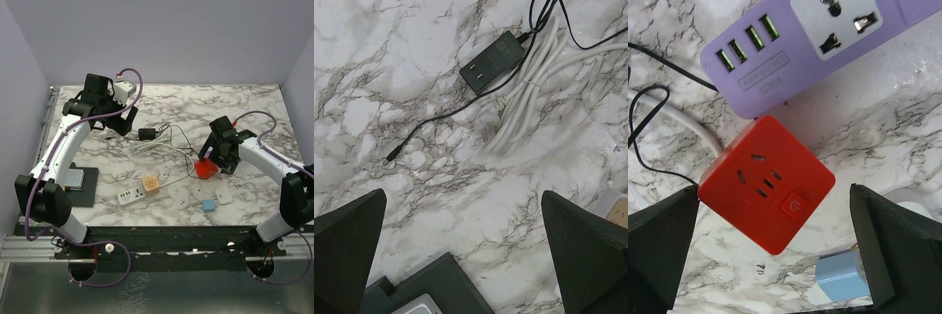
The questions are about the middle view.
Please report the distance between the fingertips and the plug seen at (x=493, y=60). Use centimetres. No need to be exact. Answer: Approximately 21 cm.
